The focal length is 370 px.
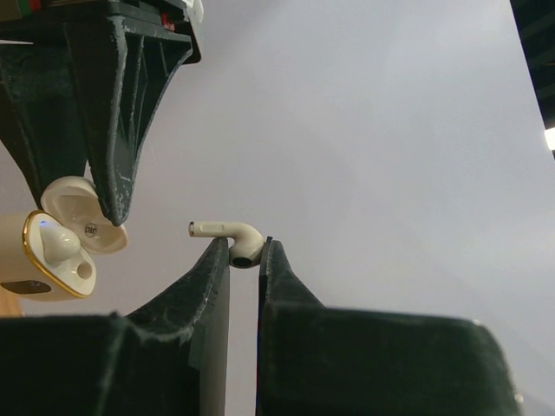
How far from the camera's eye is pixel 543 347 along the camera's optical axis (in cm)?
67.7

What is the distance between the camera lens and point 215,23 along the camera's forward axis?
22.72 inches

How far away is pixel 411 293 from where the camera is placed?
2.060 feet

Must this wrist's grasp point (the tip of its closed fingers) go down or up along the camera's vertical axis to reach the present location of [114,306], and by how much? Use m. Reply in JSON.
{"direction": "down", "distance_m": 0.125}

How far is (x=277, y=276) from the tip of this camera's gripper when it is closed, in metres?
0.05

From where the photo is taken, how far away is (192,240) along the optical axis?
1.819 feet

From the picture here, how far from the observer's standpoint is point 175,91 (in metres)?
0.56

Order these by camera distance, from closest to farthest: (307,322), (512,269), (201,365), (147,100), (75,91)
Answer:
(307,322) < (201,365) < (75,91) < (147,100) < (512,269)

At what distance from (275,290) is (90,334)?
0.06 m

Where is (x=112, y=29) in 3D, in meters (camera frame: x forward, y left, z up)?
(0.127, 0.058, 0.063)

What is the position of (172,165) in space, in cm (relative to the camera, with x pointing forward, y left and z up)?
(55.3, 15.9, 6.4)

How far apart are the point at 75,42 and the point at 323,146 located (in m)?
0.50

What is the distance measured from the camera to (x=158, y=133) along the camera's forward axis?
0.55 meters

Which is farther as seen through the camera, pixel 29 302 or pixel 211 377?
pixel 29 302

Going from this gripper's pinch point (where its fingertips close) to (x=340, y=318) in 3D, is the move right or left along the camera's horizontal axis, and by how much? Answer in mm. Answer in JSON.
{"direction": "right", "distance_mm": 21}

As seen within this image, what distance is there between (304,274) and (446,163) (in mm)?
314

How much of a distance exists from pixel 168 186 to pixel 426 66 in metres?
0.48

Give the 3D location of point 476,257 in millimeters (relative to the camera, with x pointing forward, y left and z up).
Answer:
(658, -342, -86)

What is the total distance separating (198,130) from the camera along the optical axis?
1.853ft

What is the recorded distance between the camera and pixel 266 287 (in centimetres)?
9.5

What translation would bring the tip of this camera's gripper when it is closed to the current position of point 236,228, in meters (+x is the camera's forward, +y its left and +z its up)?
(-0.005, 0.001, 0.009)

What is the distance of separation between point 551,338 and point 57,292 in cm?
80.9

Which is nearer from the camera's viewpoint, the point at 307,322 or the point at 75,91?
the point at 307,322

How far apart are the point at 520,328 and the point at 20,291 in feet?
2.51

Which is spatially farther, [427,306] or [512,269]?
[512,269]

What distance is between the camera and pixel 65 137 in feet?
0.54

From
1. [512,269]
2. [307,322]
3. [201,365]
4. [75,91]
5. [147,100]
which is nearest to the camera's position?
[307,322]
